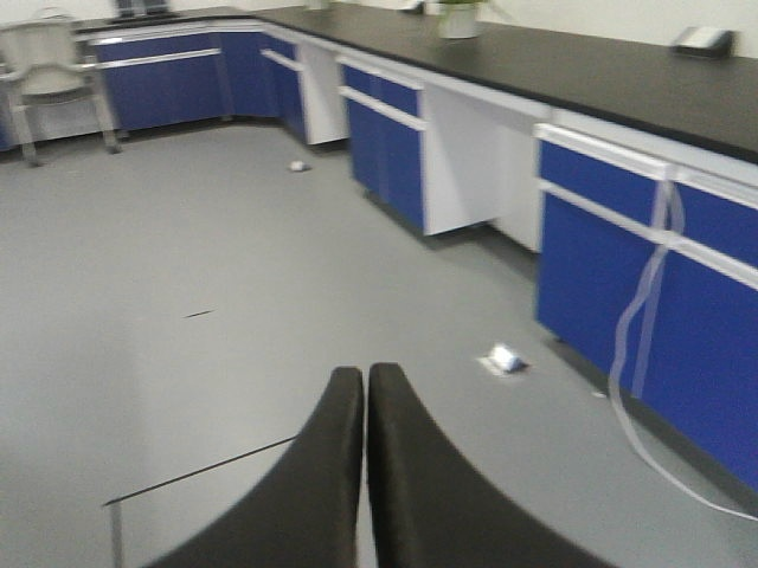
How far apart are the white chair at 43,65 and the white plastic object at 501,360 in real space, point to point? As the crow flies, the white chair at 43,65 to the white plastic object at 501,360 is 307.7 centimeters.
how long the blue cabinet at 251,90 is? The true length of the blue cabinet at 251,90, not its pixel size, is 52.0 centimeters.
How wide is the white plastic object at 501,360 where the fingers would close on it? The white plastic object at 501,360 measures 8.4 centimeters across.
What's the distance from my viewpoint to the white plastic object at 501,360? From the viewpoint of this photo, the white plastic object at 501,360 is 163.0 centimeters away.
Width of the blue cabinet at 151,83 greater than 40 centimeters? yes
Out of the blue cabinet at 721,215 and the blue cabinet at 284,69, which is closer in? Of the two, the blue cabinet at 721,215 and the blue cabinet at 284,69, the one nearest the camera is the blue cabinet at 721,215.
